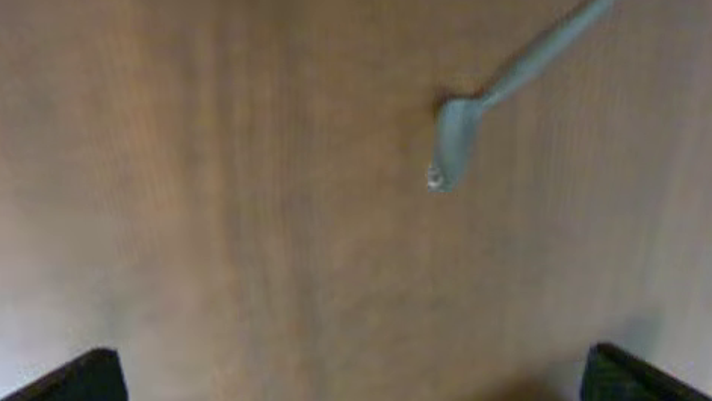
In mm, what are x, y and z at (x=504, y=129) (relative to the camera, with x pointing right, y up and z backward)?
(66, 32, -219)

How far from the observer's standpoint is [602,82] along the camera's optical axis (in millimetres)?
237

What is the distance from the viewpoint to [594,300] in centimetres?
29.9

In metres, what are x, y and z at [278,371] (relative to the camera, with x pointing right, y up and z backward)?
(-0.033, -0.072, -0.208)

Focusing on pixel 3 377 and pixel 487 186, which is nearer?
pixel 3 377

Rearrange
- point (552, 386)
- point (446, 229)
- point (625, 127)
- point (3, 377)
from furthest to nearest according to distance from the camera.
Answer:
point (552, 386)
point (625, 127)
point (446, 229)
point (3, 377)

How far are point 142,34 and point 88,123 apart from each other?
1.22 inches

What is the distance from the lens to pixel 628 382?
80 millimetres

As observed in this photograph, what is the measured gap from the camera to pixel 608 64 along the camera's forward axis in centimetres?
23.5

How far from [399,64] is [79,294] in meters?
0.14

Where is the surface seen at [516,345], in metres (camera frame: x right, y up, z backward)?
(0.091, -0.082, -0.278)

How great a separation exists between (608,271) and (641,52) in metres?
0.13

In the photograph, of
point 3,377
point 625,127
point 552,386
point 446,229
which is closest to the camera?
point 3,377

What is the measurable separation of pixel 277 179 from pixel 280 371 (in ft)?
0.28

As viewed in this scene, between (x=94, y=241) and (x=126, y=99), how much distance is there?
47 mm

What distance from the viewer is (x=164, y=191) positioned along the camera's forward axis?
0.16 m

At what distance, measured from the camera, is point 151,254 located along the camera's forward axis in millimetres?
167

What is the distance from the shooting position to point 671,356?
0.38 meters

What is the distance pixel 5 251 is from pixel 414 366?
0.18m

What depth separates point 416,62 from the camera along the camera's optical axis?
0.19 meters

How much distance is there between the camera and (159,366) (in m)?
0.18

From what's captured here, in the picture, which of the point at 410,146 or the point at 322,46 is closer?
the point at 322,46

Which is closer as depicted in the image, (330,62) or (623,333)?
(330,62)
